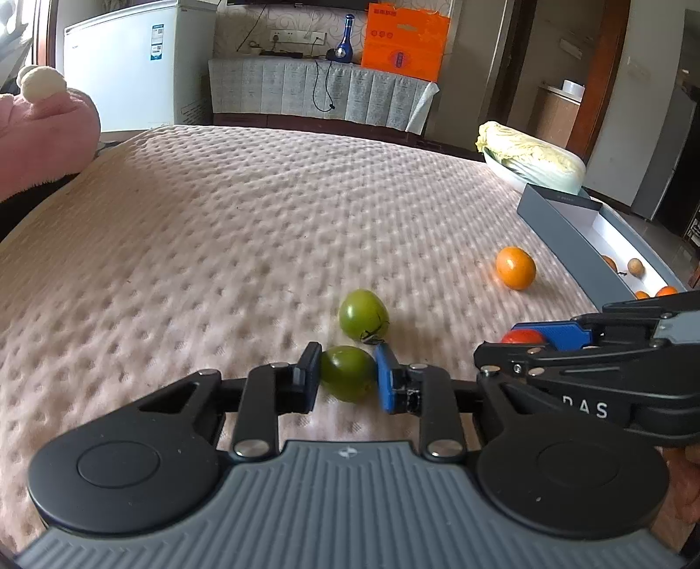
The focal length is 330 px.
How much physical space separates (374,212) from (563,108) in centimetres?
329.6

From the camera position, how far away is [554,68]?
249.2 cm

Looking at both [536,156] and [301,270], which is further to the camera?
[536,156]

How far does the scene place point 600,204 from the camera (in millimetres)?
382

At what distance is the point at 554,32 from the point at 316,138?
3.71 m

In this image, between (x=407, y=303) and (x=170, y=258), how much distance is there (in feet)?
0.58

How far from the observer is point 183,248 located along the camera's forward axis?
229 mm

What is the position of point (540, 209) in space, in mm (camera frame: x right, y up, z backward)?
(225, 76, -331)

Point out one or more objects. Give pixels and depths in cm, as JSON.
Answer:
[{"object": "dark green tomato", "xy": [347, 379], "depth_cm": 13.8}, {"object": "pink bedspread", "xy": [263, 219], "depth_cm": 27.6}]

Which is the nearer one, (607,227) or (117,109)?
(607,227)

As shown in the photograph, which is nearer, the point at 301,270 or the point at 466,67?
the point at 301,270

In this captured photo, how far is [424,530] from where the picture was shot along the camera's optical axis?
0.04m

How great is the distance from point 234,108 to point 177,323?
178.9 centimetres

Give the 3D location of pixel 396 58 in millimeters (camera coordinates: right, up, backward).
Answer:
(245, 1112, -1408)

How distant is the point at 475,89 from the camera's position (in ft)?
5.85

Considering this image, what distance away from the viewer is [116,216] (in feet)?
0.81

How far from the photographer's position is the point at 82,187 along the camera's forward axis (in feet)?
0.90

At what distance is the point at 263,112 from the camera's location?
1601mm
